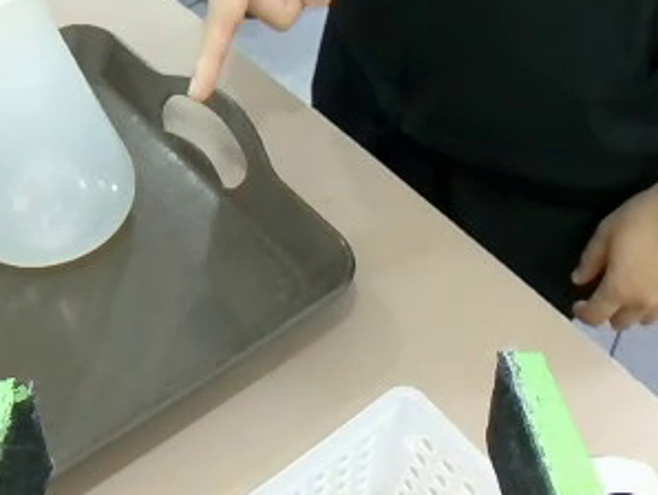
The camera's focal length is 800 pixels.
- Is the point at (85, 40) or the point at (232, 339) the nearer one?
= point at (232, 339)
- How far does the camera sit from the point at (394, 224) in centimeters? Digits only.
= 46
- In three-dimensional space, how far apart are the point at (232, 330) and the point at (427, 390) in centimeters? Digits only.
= 10
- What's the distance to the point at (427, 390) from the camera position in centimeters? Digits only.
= 39
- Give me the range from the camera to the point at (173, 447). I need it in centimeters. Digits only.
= 36
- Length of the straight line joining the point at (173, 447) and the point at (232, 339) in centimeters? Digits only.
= 6
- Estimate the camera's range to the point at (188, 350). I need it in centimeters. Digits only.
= 39
